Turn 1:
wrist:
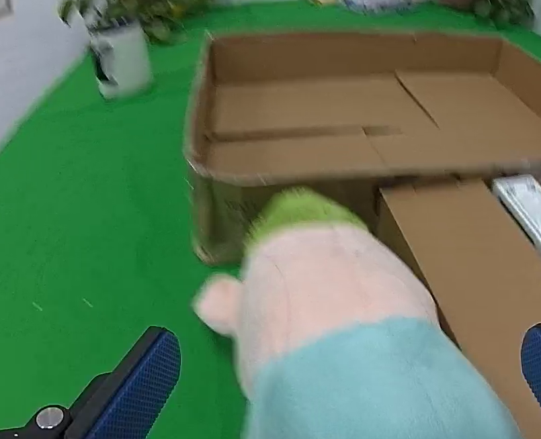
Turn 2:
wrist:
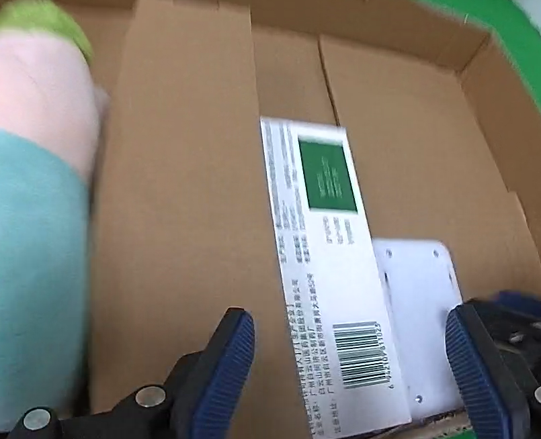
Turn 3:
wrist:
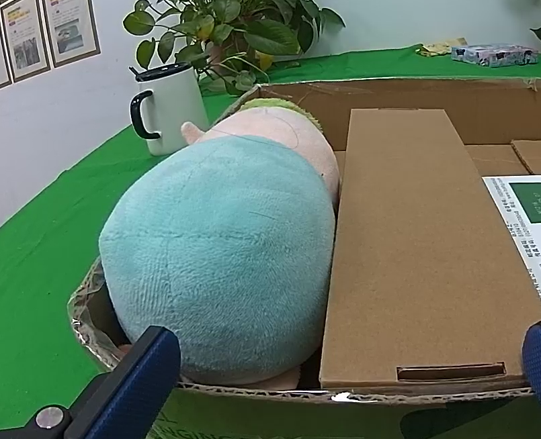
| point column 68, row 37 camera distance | 148.8 centimeters |
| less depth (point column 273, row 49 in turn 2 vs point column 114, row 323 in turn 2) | point column 114, row 323 in turn 2 |
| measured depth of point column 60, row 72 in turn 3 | 159.4 centimeters |
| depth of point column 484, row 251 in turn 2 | 30.6 centimeters |
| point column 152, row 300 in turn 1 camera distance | 31.5 centimeters |
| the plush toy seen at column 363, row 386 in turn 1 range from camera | 12.2 centimeters |
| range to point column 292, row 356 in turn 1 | 14.6 centimeters |
